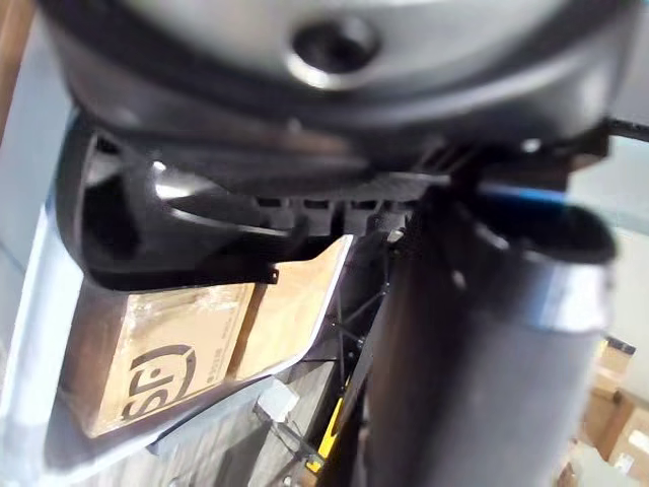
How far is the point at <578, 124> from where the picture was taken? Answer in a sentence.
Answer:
The photo places the point at <578, 124> at a depth of 4.4 centimeters.
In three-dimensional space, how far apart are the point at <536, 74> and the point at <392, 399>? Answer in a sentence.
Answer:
The estimated distance from the point at <392, 399> to the point at <536, 74> is 6.5 centimeters.
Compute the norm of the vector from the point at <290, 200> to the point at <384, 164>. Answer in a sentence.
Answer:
Measured in 3D, the distance from the point at <290, 200> to the point at <384, 164> is 3.1 centimeters.
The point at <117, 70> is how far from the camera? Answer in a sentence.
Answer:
The point at <117, 70> appears at a camera distance of 4.3 centimeters.
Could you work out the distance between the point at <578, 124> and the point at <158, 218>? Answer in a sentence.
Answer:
The point at <578, 124> and the point at <158, 218> sit about 26.8 centimeters from each other.
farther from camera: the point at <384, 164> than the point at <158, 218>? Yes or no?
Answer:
No
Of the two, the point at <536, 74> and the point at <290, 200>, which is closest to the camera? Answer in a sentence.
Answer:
Of the point at <536, 74> and the point at <290, 200>, the lower depth value goes to the point at <536, 74>.
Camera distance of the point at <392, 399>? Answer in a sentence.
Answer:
From the look of it, the point at <392, 399> is 6.9 centimeters from the camera.
